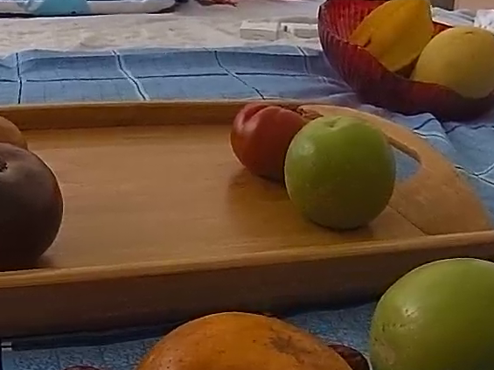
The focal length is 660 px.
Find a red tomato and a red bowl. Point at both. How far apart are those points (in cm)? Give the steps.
Red tomato: at (263, 128), depth ≈ 36.9 cm
Red bowl: at (341, 13), depth ≈ 68.0 cm
Offset in the image plane ≈ 20.4 cm
Depth offset = 68.0 - 36.9 = 31.1 cm
Total distance = sqrt(offset in the image plane^2 + depth offset^2) = sqrt(20.4^2 + 31.1^2) = 37.2 cm
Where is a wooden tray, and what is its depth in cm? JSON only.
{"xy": [170, 231], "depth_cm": 31.8}
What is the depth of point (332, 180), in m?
0.315
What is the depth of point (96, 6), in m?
1.092
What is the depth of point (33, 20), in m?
1.043
